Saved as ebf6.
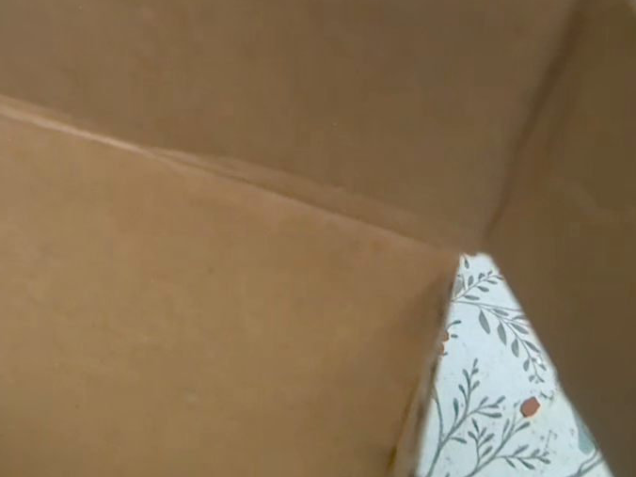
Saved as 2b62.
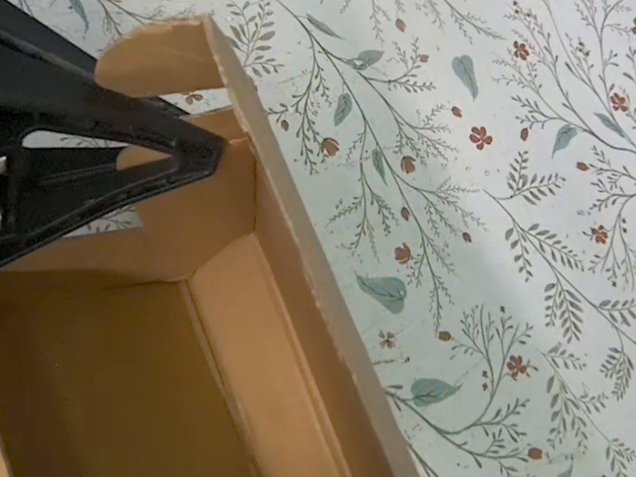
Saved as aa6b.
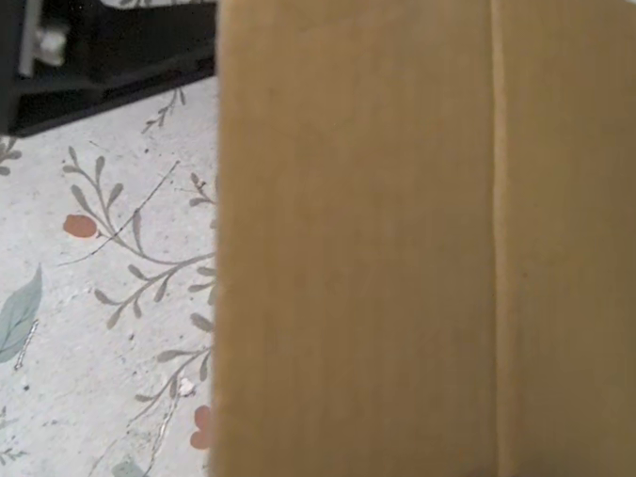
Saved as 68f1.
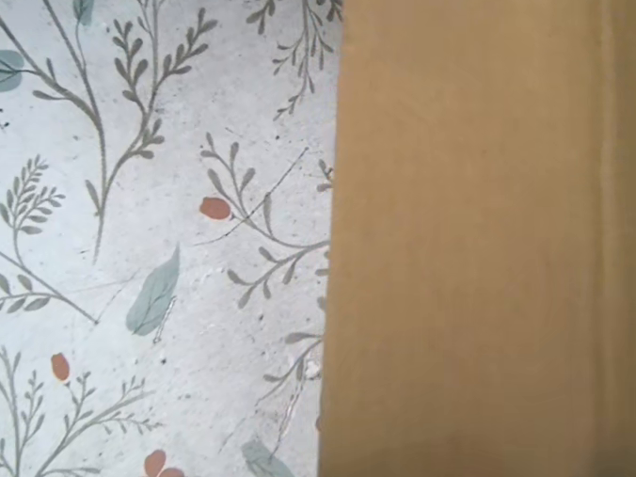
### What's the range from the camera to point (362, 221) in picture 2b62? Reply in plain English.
Looking through the camera, point (362, 221) in picture 2b62 is about 39.2 cm away.

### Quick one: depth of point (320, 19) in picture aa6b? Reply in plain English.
Looking through the camera, point (320, 19) in picture aa6b is about 7.7 cm away.

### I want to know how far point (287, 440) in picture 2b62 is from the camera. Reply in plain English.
Along the camera's viewing axis, point (287, 440) in picture 2b62 is 33.1 cm out.

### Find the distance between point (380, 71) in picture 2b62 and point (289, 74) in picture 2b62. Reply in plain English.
As the crow flies, point (380, 71) in picture 2b62 to point (289, 74) in picture 2b62 is 6.3 cm.

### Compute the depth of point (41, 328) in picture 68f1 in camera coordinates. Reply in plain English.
The depth of point (41, 328) in picture 68f1 is 23.0 cm.

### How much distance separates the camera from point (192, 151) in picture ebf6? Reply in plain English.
The depth of point (192, 151) in picture ebf6 is 8.3 cm.

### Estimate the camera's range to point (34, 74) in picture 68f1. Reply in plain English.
The depth of point (34, 74) in picture 68f1 is 23.4 cm.

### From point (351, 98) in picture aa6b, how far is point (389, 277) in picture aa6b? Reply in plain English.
A string stretched from point (351, 98) in picture aa6b to point (389, 277) in picture aa6b would measure 2.3 cm.

